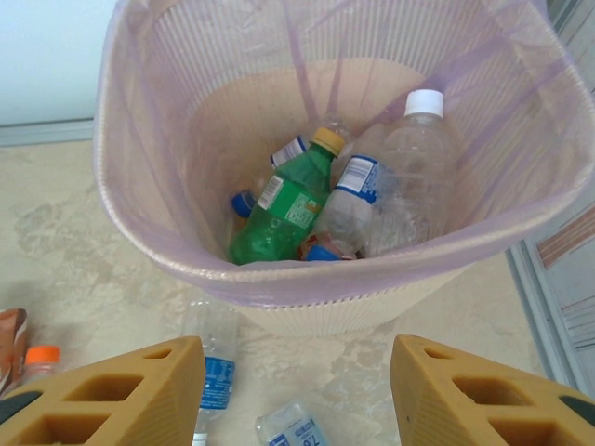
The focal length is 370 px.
Operator: If the gripper's shell got scuffed by the blue cap seen at (243, 202), which side, right or left in the camera's view, would the scuff most likely be on?
Robot: left
Operator: Which direction, left or right, would a camera pan that heads toward the white cap seen at (422, 101)?
Robot: right
Operator: If a visual-servo error is the white-capped bottle seen at (209, 320)'s pixel position minus the yellow cap seen at (325, 137)'s, does the x part of that error point right or left?
Robot: left
Operator: After turning the image a quarter turn clockwise, would the white-capped bottle seen at (209, 320) sit below or above the white cap seen at (422, 101)?
Robot: above
